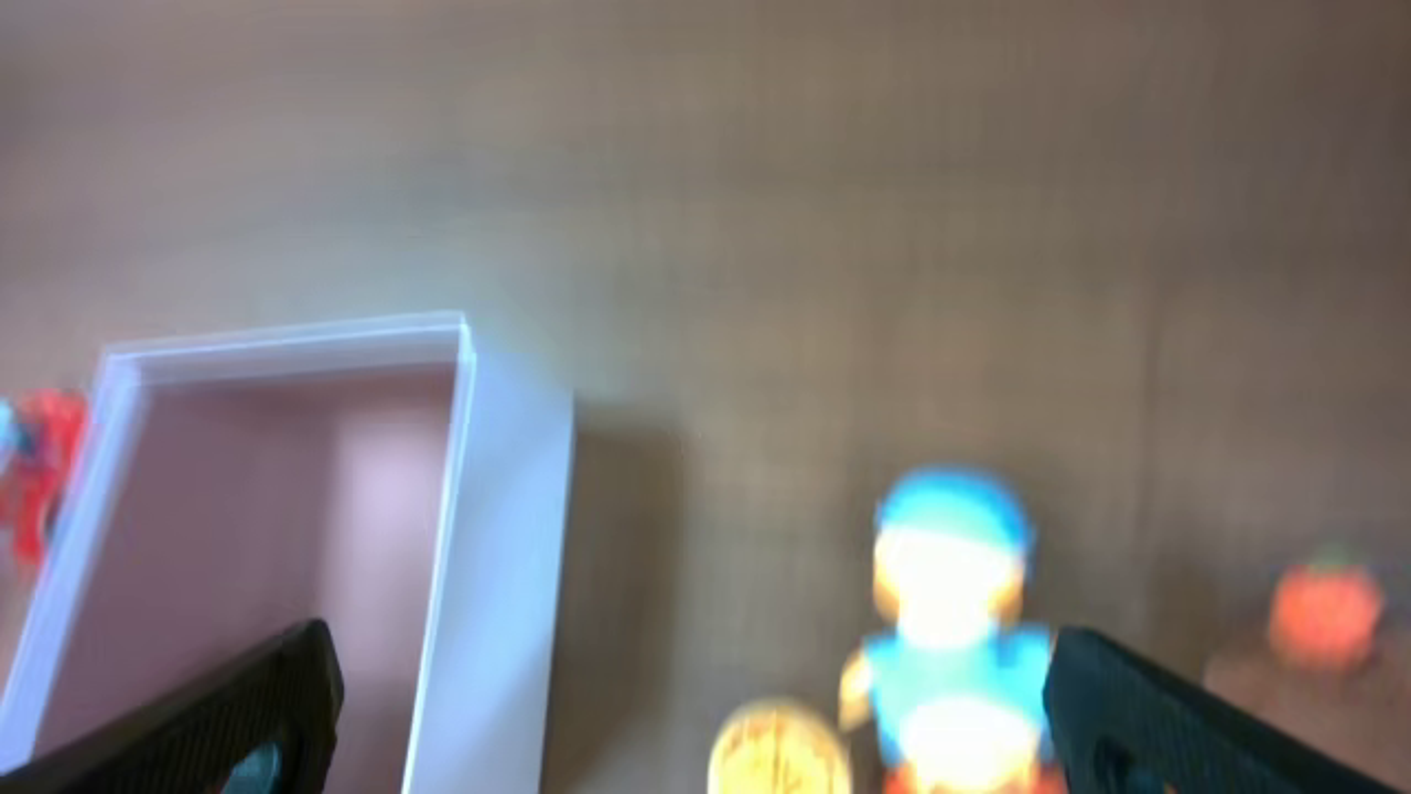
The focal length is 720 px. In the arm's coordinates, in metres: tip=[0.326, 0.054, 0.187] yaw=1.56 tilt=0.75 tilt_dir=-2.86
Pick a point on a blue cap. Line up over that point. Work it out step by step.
Blue cap: at (957, 503)
Spot straight below the gripper: (833, 624)
Error right in the image ≈ 0.047 m
Error up in the image ≈ 0.040 m
Image right, in the arm's axes = (cos(yaw), sin(yaw)) = (cos(1.56), sin(1.56)) = (0.011, 1.000)
Image up, in the arm's axes = (-sin(yaw), cos(yaw)) = (-1.000, 0.011)
Move = error right × image right + error up × image up = 0.047 × (0.011, 1.000) + 0.040 × (-1.000, 0.011) = (-0.039, 0.047) m
New position = tip + move = (0.326, 0.054) + (-0.039, 0.047) = (0.287, 0.101) m
Distance to move = √((-0.039)² + 0.047²) = 0.061 m
Lined up already (within 0.02 m)? 0.061 ≥ 0.02, so no
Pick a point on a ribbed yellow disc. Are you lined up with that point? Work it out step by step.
Ribbed yellow disc: at (777, 757)
Spot straight below the gripper: (833, 624)
Error right in the image ≈ -0.020 m
Error up in the image ≈ -0.045 m
Image right, in the arm's axes = (cos(yaw), sin(yaw)) = (cos(1.56), sin(1.56)) = (0.011, 1.000)
Image up, in the arm's axes = (-sin(yaw), cos(yaw)) = (-1.000, 0.011)
Move = error right × image right + error up × image up = -0.020 × (0.011, 1.000) + (-0.045) × (-1.000, 0.011) = (0.045, -0.020) m
New position = tip + move = (0.326, 0.054) + (0.045, -0.020) = (0.371, 0.034) m
Distance to move = √(0.045² + (-0.020)²) = 0.049 m
Lined up (within 0.02 m)? 0.049 ≥ 0.02, so no
